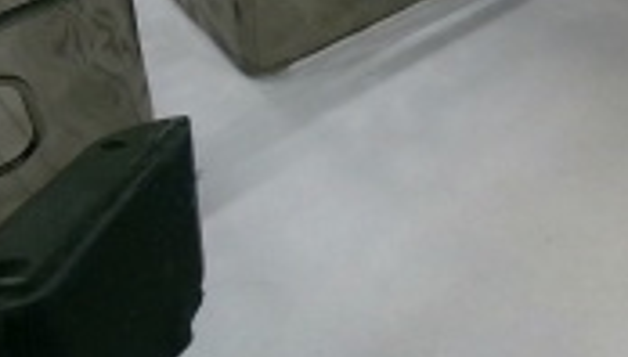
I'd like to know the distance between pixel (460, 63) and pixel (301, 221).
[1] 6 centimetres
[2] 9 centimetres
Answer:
[2] 9 centimetres
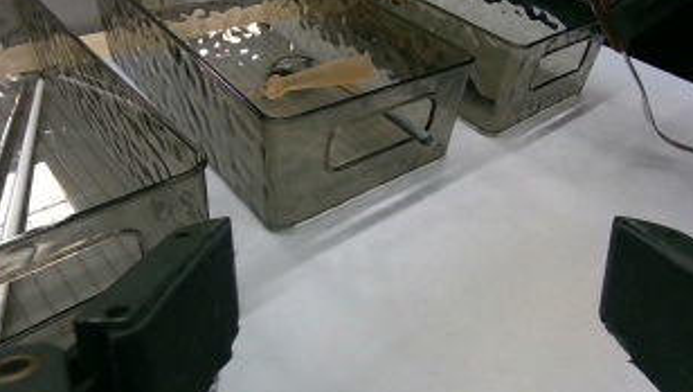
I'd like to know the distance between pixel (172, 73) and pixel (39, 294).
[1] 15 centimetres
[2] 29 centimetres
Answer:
[1] 15 centimetres
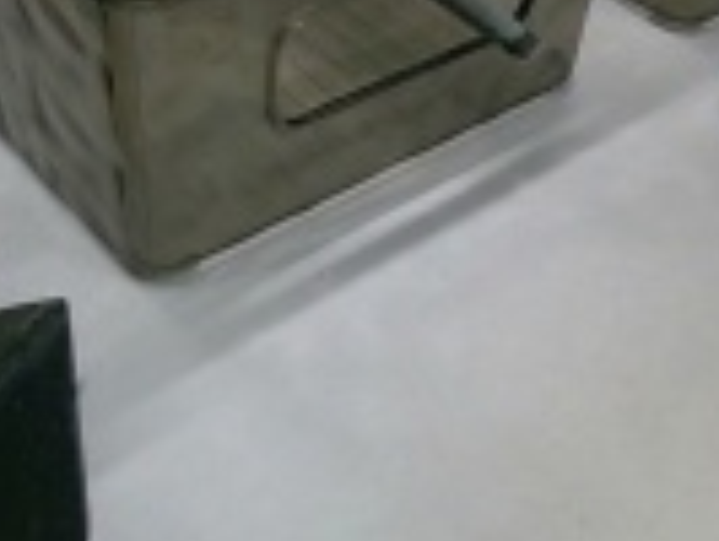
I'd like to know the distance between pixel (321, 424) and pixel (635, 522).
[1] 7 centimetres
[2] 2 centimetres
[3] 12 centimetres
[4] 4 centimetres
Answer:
[1] 7 centimetres
